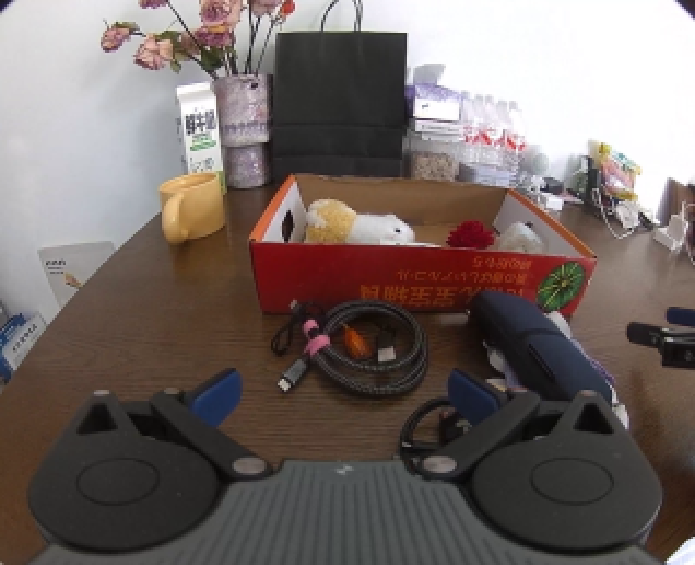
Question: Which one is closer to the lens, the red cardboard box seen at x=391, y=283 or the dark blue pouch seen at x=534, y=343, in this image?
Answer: The dark blue pouch

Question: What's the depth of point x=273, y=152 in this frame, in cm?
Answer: 59.8 centimetres

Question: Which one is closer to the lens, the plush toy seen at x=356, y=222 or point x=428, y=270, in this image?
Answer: Point x=428, y=270

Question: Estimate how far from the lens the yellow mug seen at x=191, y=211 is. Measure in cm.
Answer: 40.0 centimetres

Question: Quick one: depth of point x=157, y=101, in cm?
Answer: 59.6 centimetres

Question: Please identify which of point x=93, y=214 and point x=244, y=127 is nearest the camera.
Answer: Point x=244, y=127

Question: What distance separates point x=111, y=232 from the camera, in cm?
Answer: 77.9 centimetres

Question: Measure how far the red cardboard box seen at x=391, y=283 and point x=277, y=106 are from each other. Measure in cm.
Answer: 47.9 centimetres

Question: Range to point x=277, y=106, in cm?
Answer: 54.8 centimetres

